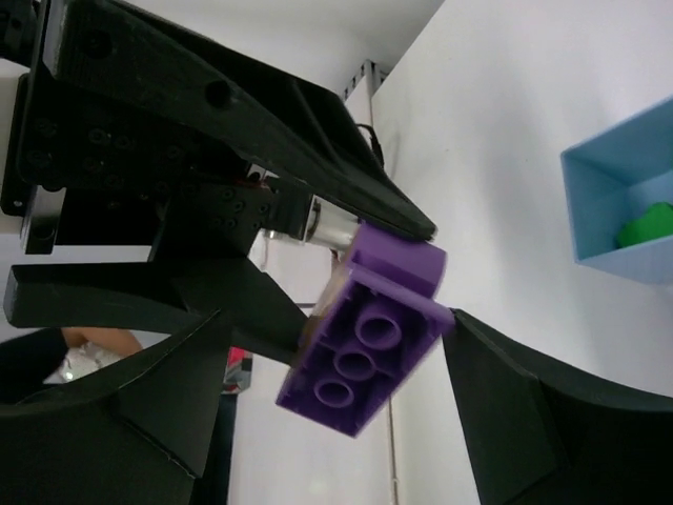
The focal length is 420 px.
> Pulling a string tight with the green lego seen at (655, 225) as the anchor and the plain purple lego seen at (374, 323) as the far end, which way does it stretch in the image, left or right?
left
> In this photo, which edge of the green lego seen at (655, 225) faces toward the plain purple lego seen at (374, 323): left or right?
left
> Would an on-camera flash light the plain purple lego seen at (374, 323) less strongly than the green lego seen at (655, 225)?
no
